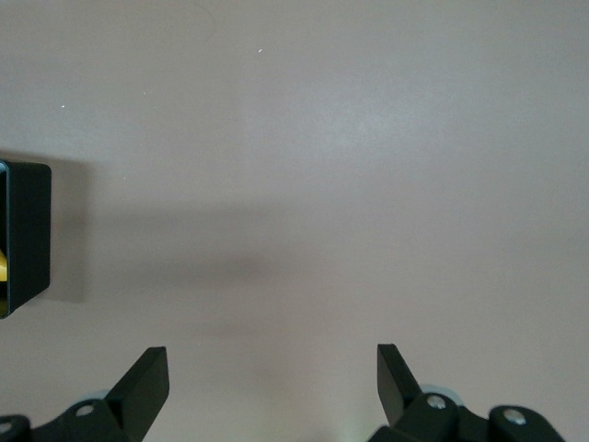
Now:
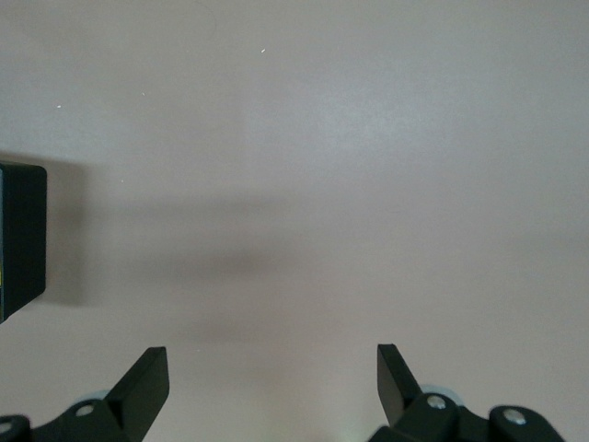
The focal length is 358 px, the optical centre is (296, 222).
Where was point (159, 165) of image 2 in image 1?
[160, 162]
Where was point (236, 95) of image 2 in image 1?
[235, 94]
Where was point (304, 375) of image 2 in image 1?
[303, 368]
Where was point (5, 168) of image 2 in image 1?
[11, 165]
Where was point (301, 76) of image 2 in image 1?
[297, 75]
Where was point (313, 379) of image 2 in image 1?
[312, 372]
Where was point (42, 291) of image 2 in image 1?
[46, 287]
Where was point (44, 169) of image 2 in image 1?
[49, 167]
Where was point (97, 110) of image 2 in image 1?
[99, 110]
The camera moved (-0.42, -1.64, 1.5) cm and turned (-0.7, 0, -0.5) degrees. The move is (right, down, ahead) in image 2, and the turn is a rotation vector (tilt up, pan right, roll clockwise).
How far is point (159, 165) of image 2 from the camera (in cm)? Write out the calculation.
In image 1: (160, 162)
Lens distortion: small
Corrected for the turn = (160, 162) rotated by (0.7, 0, 0.5) degrees = (160, 156)
Shift in y = 156 - 165 = -9 px, too small to triangulate
Depth ≈ 57.6 cm
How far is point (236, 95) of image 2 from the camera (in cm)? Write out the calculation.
In image 1: (235, 94)
Lens distortion: small
Corrected for the turn = (235, 94) rotated by (0.7, 0, 0.5) degrees = (236, 89)
Shift in y = 89 - 95 = -6 px, too small to triangulate
Depth ≈ 55.3 cm
